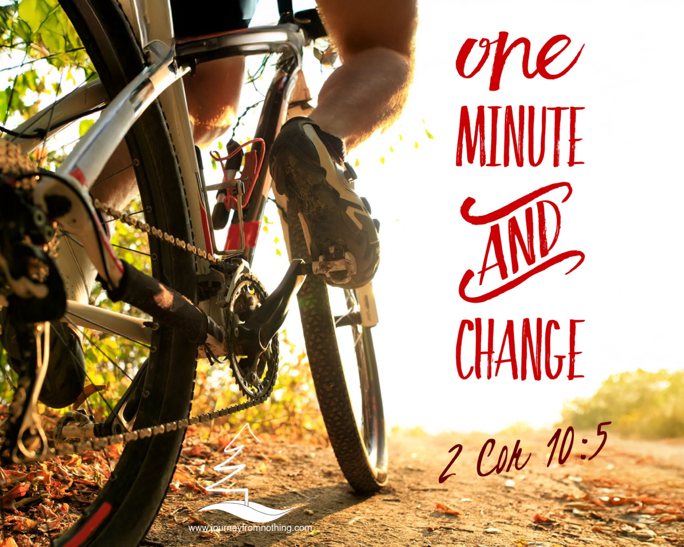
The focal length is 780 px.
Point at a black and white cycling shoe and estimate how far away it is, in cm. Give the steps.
Location: (326, 203)
Endpoints: (289, 120), (362, 285)
Span in the image = √((362 - 289)² + (285 - 120)²) = 180 px
True span ≈ 24.8 cm
Distance = focal length · true span / span in the image = 780 · 24.8 / 180 = 107.5 cm
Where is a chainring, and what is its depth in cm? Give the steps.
Location: (241, 364)
Endpoints: (240, 274), (257, 398)
Span in the image = √((257 - 240)² + (398 - 274)²) = 125 px
True span ≈ 16.7 cm
Distance = focal length · true span / span in the image = 780 · 16.7 / 125 = 104.2 cm
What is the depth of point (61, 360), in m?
0.978
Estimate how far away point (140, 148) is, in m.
0.994
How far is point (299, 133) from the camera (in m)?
1.050
